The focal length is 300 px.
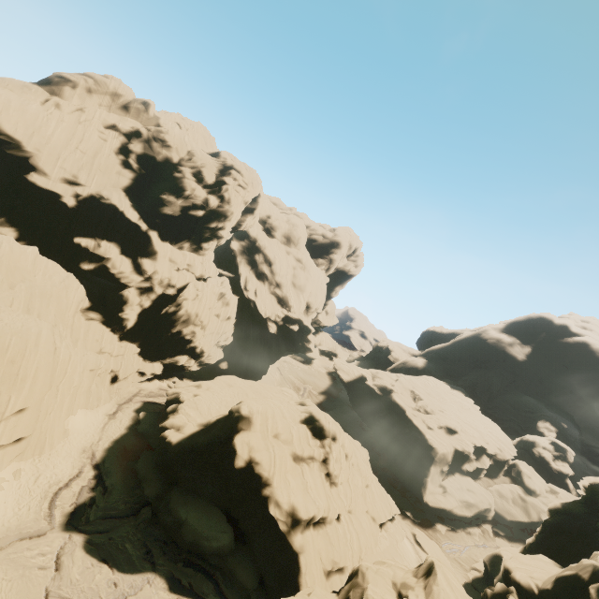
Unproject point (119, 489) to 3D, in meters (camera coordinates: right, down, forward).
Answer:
(-15.89, 16.72, 26.42)

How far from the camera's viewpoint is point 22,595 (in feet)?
56.6

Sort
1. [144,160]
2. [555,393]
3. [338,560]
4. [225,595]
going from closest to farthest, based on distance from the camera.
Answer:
[225,595] < [338,560] < [144,160] < [555,393]

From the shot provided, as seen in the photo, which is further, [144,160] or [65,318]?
[144,160]

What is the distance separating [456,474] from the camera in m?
48.7

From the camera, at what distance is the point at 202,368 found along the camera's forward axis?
60312 mm

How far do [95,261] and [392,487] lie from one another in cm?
5629

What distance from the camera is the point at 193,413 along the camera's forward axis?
104ft

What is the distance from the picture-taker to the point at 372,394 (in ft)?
206

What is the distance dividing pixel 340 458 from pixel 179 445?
15320 millimetres

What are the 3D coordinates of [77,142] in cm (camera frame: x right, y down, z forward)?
(-3020, -2130, 4069)

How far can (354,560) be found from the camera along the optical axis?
87.7 ft

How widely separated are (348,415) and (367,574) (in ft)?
204

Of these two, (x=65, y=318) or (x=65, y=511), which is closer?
(x=65, y=511)

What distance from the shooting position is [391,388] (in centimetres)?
6109

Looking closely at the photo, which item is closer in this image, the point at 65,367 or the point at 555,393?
the point at 65,367

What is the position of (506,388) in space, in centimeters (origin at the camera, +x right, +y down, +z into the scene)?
(5338, 2302, 7712)

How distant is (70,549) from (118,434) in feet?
42.3

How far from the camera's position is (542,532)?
31203mm

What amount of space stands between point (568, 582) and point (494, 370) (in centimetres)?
6762

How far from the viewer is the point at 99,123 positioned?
145ft

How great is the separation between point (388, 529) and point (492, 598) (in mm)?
14795

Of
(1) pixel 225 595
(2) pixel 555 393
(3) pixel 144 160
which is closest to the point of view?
(1) pixel 225 595
